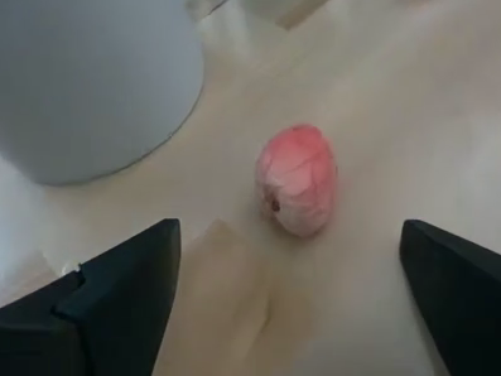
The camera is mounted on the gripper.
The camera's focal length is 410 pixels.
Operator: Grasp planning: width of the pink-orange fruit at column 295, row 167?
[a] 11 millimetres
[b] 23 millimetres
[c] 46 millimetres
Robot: [b]
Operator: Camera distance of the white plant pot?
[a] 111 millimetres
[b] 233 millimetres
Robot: [a]
